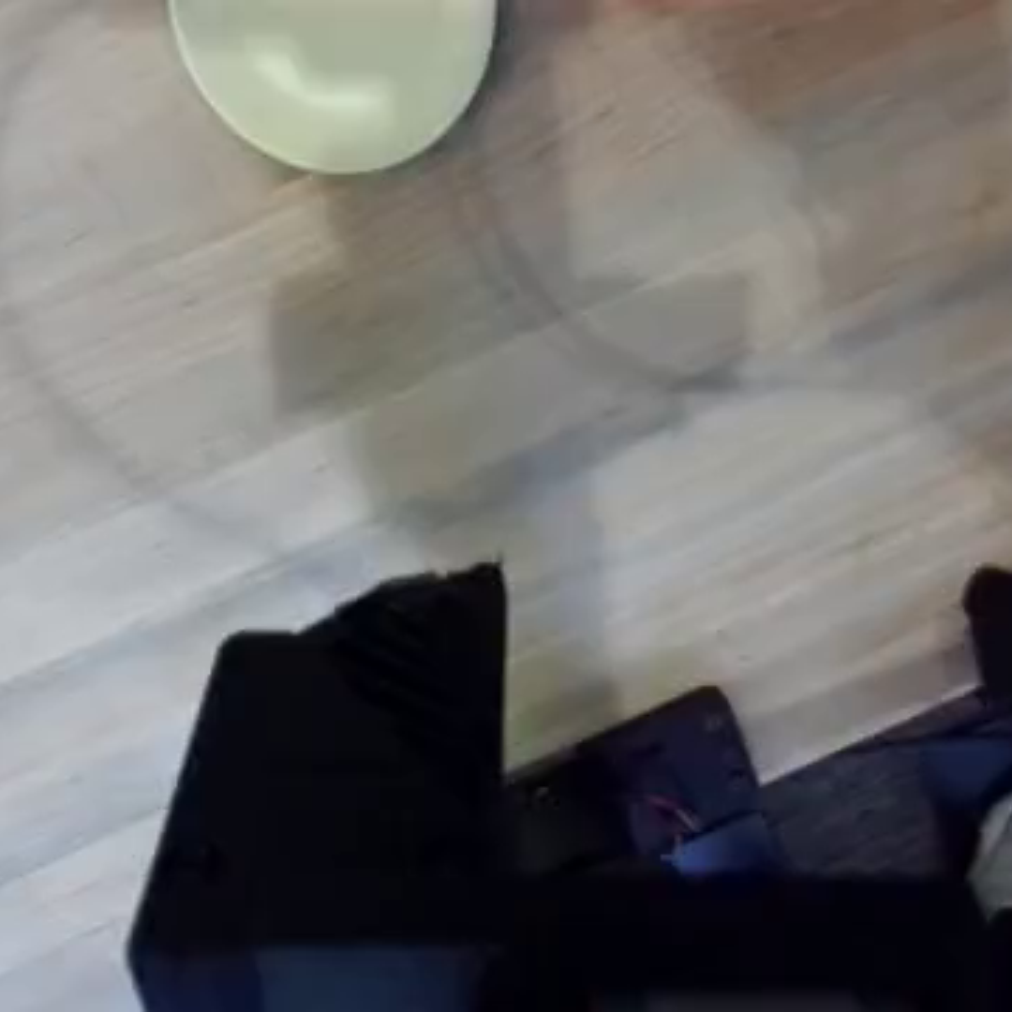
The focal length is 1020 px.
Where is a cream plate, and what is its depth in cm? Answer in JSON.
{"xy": [333, 71], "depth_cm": 37.8}
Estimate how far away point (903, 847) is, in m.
0.55
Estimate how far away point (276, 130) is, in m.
0.38
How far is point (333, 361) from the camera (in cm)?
41.9
